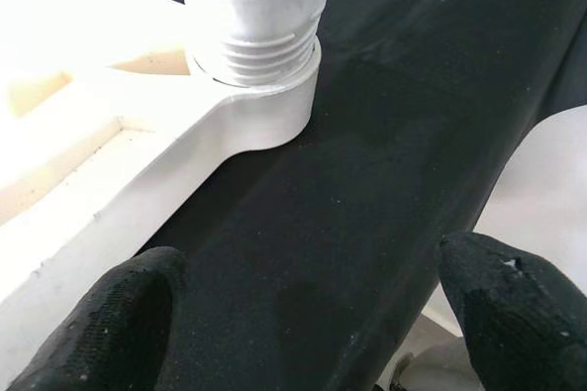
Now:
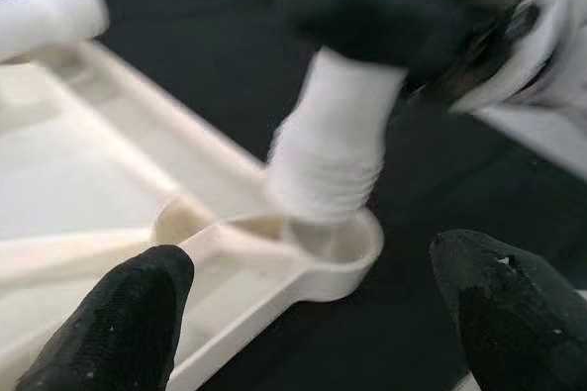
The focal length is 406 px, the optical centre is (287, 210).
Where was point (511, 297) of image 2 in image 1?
on the gripper
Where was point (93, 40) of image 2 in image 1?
out of view
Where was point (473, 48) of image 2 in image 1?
out of view
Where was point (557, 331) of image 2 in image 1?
on the gripper
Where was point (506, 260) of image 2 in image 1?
on the gripper
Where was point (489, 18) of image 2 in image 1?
out of view
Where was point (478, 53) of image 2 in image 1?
out of view
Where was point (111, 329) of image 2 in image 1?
on the gripper
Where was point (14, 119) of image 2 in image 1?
out of view
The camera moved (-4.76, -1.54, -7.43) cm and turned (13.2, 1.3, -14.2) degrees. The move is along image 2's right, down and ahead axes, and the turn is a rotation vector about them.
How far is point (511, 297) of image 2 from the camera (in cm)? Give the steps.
Same point in image 1: it moves with the camera, so can't triangulate
Estimated depth: about 7.1 cm
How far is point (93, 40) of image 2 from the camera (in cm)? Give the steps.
Same point in image 1: out of view, so can't triangulate
Estimated depth: about 37.1 cm
